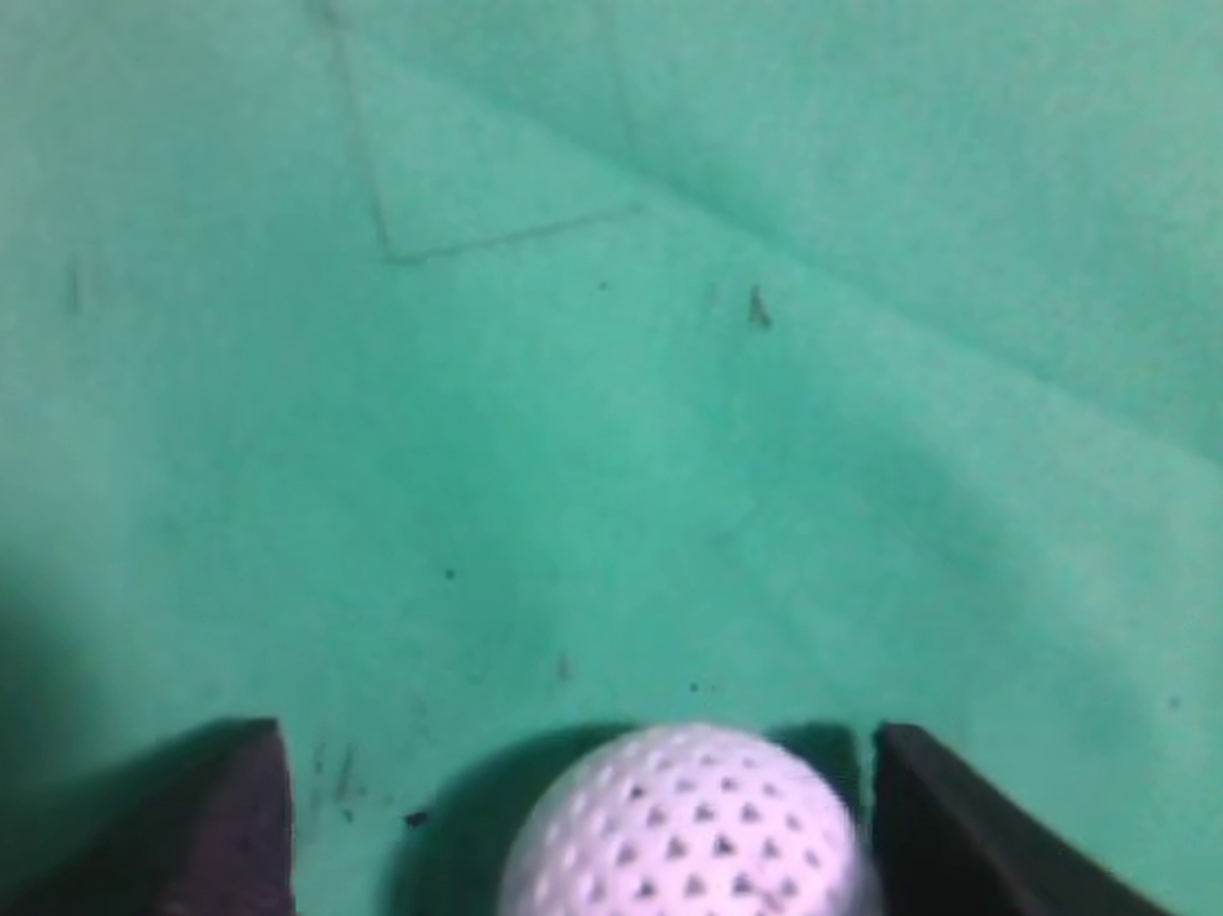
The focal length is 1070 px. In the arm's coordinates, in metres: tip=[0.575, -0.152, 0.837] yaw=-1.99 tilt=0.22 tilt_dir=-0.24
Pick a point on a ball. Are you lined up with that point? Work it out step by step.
Ball: at (691, 895)
Going straight down, the gripper lands at: (572, 684)
Error right in the picture ≈ 0.012 m
Error up in the picture ≈ -0.007 m
Picture right, in the arm's axes = (cos(yaw), sin(yaw)) = (cos(-1.99), sin(-1.99)) = (-0.407, -0.913)
Picture up, in the arm's axes = (-sin(yaw), cos(yaw)) = (0.913, -0.407)
Move = error right × picture right + error up × picture up = 0.012 × (-0.407, -0.913) + (-0.007) × (0.913, -0.407) = (-0.011, -0.008) m
Target = tip + move = (0.575, -0.152) + (-0.011, -0.008) = (0.564, -0.160) m
Distance to move = √((-0.011)² + (-0.008)²) = 0.014 m
Lined up (within 0.02 m)? 0.014 < 0.02, so yes
